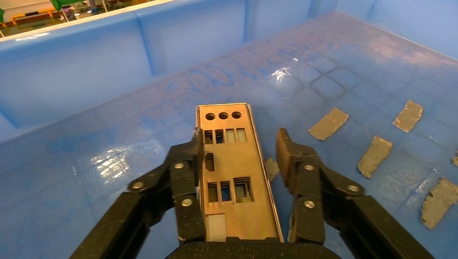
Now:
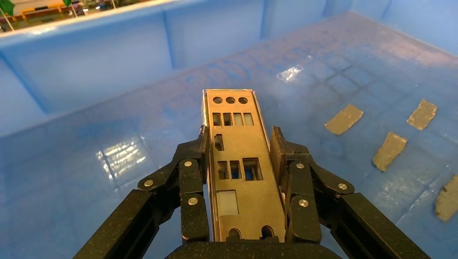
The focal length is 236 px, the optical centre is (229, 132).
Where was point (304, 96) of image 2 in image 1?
[288, 101]
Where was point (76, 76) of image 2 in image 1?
[48, 88]
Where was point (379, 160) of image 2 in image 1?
[364, 166]
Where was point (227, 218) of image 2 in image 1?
hidden
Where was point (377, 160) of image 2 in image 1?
[362, 166]
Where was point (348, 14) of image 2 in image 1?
[334, 14]
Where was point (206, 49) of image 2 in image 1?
[186, 54]
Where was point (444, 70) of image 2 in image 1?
[430, 69]
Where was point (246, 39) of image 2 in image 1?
[228, 43]
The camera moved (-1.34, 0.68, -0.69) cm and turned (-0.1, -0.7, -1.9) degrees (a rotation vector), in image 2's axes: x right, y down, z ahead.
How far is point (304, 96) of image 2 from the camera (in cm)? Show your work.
Same point in image 1: (288, 101)
Lens distortion: small
Corrected for the turn = (288, 101) rotated by (0.1, 0.7, 1.9) degrees = (292, 103)
Disparity in x = 292 - 304 = -12 px
Pixels from centre = 292 - 229 = 63 px
Depth = (focal length · move right - pixels from centre · move ahead) / disparity = (236 · (-1.34) - 63 · (-0.69)) / (-12) = (-316.24 - (-43.47)) / (-12) = -272.77 / (-12) = 22.7 cm
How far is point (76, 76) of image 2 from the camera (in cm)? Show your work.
Same point in image 1: (48, 88)
Lens distortion: small
Corrected for the turn = (48, 88) rotated by (0.1, 0.7, 1.9) degrees = (54, 82)
Disparity in x = 54 - 76 = -22 px
Pixels from centre = 54 - 229 = -175 px
Depth = (focal length · move right - pixels from centre · move ahead) / disparity = (236 · (-1.34) - (-175) · (-0.69)) / (-22) = (-316.24 - 120.75) / (-22) = -436.99 / (-22) = 19.9 cm
